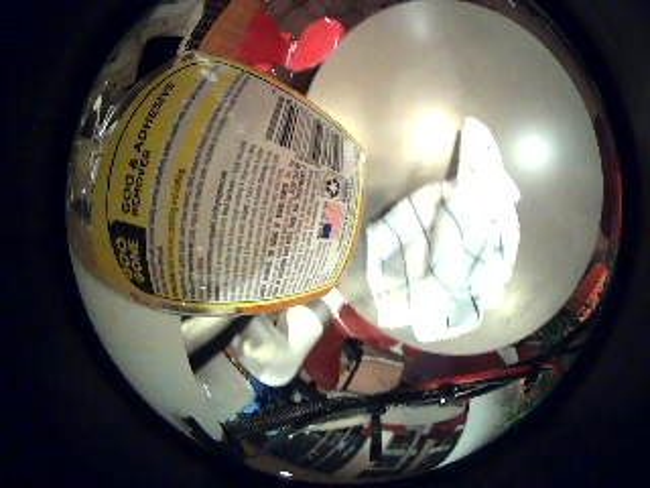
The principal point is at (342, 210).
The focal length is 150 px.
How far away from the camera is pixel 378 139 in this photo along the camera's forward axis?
261 millimetres

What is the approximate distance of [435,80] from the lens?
19.8cm

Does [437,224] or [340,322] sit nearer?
[437,224]

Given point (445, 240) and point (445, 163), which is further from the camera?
point (445, 163)

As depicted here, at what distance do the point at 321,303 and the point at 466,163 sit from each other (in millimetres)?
361

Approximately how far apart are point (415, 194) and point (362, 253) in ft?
0.517

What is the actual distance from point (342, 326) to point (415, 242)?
0.995 m

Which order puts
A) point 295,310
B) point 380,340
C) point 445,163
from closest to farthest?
point 445,163
point 295,310
point 380,340

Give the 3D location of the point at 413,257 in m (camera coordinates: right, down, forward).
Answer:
(0.096, 0.071, 0.197)

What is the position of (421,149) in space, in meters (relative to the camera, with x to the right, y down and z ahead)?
(0.129, -0.097, 0.233)

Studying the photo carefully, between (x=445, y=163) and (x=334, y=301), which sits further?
(x=334, y=301)

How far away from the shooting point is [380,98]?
24.7 centimetres

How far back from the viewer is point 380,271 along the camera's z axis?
259 mm

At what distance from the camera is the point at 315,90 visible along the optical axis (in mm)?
302

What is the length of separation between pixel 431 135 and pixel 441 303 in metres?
0.266

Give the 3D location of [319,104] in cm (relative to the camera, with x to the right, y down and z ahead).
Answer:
(-5.8, -23.1, 30.2)

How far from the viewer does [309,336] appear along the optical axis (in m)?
0.233

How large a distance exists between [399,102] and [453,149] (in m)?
0.128

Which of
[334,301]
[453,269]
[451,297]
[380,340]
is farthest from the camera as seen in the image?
[380,340]

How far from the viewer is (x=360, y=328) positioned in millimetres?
789

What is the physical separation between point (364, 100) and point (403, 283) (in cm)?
33.1

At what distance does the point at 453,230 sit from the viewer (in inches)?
5.80

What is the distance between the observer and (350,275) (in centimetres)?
32.1
